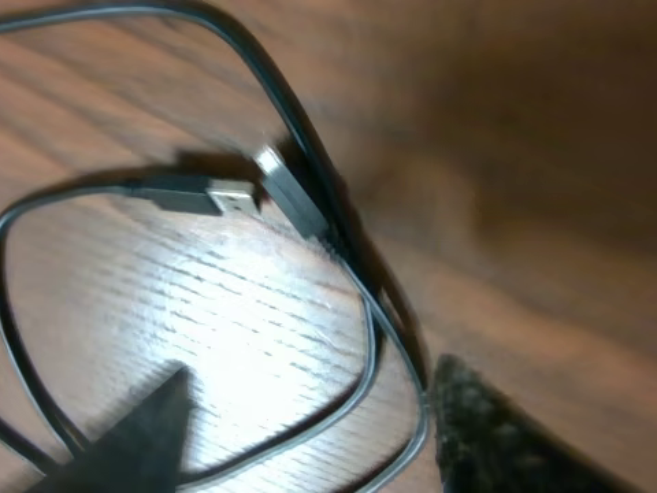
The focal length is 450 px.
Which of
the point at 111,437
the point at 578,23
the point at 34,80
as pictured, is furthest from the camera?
the point at 34,80

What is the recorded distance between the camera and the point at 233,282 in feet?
0.474

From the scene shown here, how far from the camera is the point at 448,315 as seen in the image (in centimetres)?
13.7

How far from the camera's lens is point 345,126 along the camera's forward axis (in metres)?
0.126

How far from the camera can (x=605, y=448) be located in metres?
0.142

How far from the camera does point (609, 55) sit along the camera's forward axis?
11.4 centimetres

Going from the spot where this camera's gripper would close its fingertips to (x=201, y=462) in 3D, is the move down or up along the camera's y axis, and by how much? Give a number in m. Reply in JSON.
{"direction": "down", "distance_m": 0.048}

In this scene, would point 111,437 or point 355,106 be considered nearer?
point 111,437

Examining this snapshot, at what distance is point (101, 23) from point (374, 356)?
13.2 centimetres

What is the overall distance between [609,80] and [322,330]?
105 millimetres

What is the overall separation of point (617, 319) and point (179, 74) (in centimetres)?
14.5

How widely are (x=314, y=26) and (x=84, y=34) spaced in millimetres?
71

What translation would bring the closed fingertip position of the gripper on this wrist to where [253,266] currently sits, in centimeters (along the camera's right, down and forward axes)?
(-1.8, -2.8, 4.7)

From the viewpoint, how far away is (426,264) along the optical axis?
13.4 centimetres

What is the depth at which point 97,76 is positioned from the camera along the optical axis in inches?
5.20

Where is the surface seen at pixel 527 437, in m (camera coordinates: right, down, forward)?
(0.030, 0.029, 0.070)

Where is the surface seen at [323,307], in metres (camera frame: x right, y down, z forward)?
(-0.002, 0.019, 0.142)

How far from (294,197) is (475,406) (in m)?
0.071

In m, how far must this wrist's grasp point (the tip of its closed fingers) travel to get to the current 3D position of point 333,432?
0.067

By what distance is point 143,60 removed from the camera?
0.129m

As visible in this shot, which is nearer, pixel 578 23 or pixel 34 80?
pixel 578 23

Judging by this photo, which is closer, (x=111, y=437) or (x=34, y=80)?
(x=111, y=437)

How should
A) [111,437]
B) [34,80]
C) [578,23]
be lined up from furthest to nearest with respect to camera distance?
1. [34,80]
2. [578,23]
3. [111,437]

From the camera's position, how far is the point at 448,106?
0.121 m

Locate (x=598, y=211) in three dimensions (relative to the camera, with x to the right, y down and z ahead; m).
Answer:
(0.073, -0.009, 0.124)

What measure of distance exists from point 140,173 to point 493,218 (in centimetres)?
10.8

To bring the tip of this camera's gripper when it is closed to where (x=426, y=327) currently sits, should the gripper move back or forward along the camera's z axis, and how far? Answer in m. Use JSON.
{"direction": "forward", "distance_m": 0.044}
